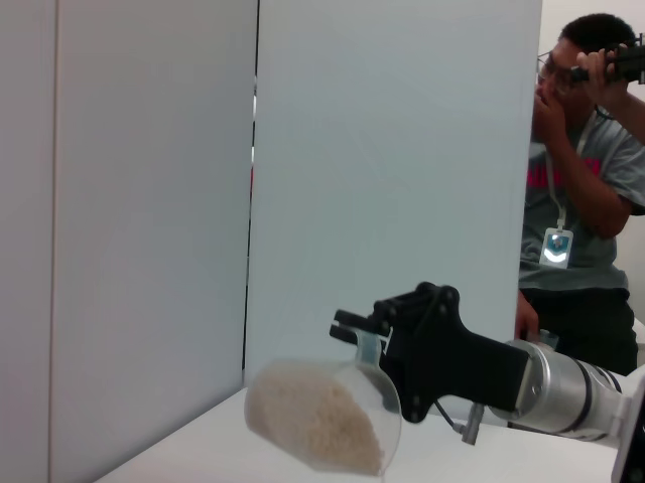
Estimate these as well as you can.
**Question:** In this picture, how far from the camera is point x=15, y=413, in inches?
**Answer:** 21.1 inches.

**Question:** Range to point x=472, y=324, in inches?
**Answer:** 33.1 inches.

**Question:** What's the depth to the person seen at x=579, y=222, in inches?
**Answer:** 54.1 inches.

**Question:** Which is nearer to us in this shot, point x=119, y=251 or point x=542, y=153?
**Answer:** Point x=119, y=251.

